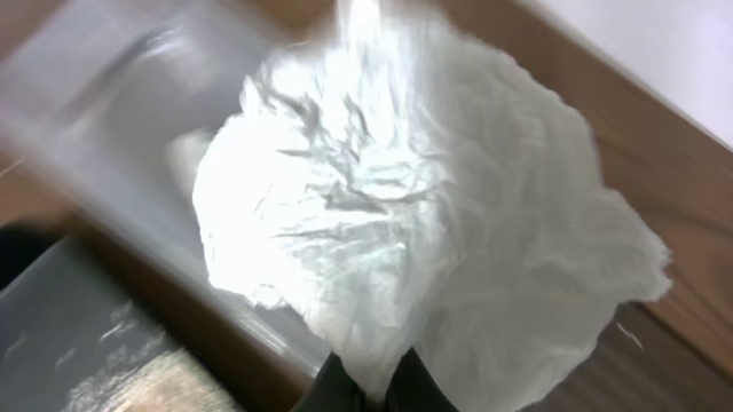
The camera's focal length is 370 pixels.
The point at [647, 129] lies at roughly 0.34 m from the camera.
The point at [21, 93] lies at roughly 0.30 m from the camera.
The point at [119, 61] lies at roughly 0.31 m from the camera.
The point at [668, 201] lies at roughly 0.33 m from the camera.
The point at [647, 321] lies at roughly 0.30 m from the camera.
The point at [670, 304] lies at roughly 0.31 m from the camera.
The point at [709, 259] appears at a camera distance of 0.32 m.
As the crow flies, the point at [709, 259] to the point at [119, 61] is 0.53 m.
